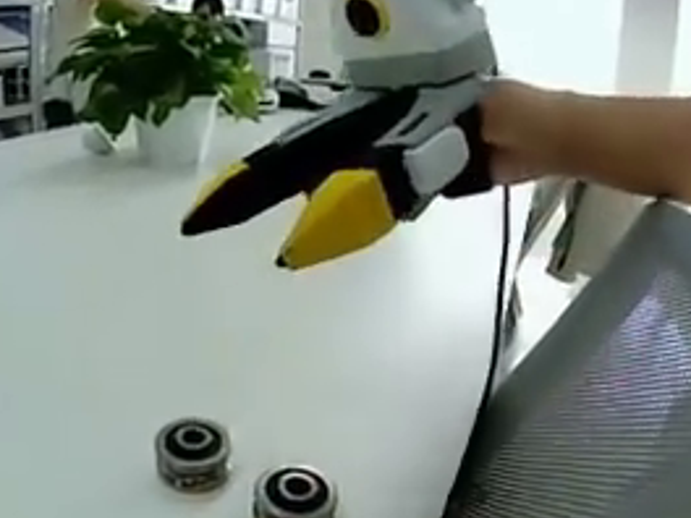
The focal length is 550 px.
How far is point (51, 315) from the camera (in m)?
0.446
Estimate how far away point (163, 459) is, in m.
0.284
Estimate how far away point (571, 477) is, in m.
0.261
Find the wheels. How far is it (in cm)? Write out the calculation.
Pixel: (194, 453)
Opposite edges: (155, 455), (229, 455)
Span in pixels = 229 - 155 = 74 px
True span ≈ 3.9 cm
Distance = focal length × true span / span in pixels = 550 × 3.9 / 74 = 29.0 cm
